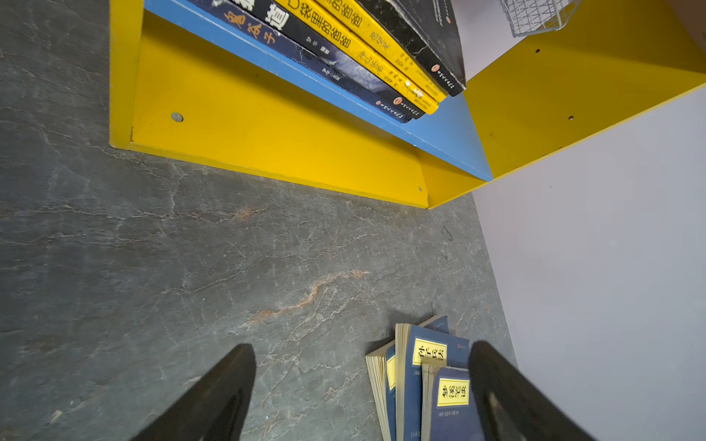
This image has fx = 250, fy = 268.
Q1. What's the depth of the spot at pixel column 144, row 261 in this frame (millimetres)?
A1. 197 millimetres

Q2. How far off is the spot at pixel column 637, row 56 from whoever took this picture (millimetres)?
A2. 331 millimetres

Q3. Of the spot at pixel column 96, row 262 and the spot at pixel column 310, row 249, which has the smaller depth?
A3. the spot at pixel column 96, row 262

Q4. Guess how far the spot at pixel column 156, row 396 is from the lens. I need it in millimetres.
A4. 178 millimetres

